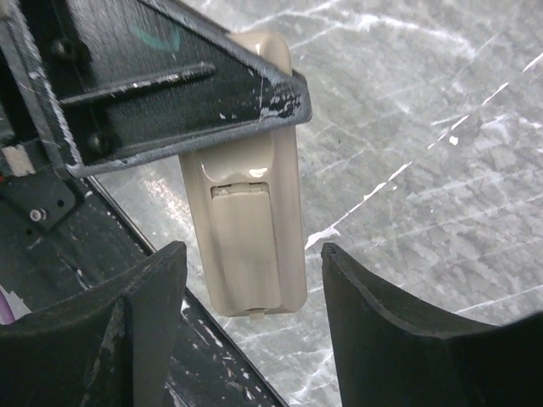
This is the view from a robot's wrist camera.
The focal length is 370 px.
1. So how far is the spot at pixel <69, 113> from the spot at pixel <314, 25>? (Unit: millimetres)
245 millimetres or so.
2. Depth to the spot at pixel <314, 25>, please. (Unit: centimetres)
About 30.3 centimetres from the camera.
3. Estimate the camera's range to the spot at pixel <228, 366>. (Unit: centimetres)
It's roughly 32.9 centimetres from the lens.
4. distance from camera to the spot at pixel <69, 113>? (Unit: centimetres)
Somewhere near 11.4 centimetres.
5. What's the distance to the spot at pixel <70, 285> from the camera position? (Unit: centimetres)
32.8 centimetres, roughly.
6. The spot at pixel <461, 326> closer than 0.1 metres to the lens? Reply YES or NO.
YES
